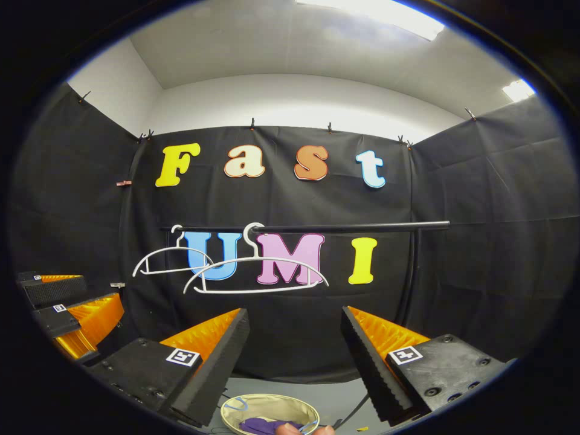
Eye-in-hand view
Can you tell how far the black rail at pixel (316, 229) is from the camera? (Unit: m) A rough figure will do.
0.38 m
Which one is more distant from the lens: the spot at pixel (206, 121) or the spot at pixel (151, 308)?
the spot at pixel (206, 121)
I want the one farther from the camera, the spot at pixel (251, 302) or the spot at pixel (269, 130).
the spot at pixel (269, 130)
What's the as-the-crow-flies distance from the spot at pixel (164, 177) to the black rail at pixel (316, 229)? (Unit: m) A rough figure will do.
1.03 m
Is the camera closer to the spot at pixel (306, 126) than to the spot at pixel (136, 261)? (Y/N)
N
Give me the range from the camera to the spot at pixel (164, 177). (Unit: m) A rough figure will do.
0.95 m
